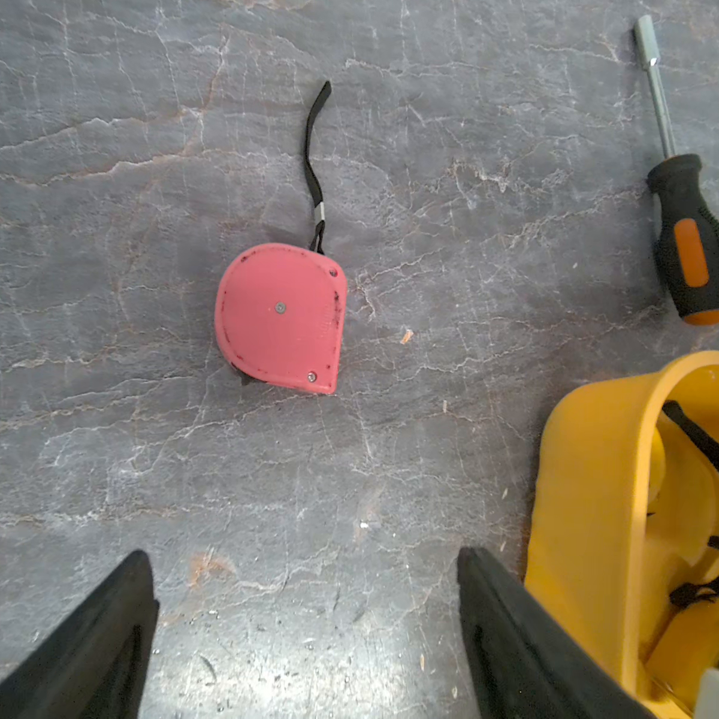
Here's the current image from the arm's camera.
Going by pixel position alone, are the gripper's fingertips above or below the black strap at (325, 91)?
below

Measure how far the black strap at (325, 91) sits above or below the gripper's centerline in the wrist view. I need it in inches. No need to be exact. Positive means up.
4

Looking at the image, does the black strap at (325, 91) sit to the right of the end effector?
yes

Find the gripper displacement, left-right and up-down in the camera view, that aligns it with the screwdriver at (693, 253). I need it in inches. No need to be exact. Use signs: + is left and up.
(-9, 1)

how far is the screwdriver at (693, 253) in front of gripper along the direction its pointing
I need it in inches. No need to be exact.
7

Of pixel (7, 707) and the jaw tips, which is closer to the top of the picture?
the jaw tips

